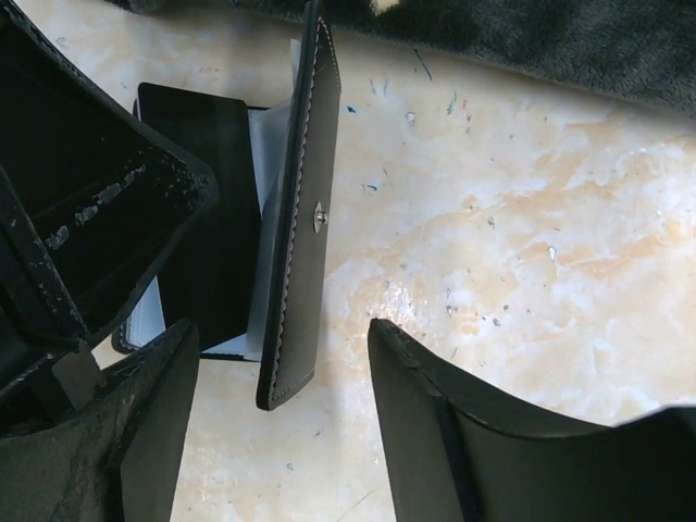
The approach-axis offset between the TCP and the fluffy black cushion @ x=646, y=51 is 8.0 cm.
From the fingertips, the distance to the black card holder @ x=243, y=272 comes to 4.1 cm.
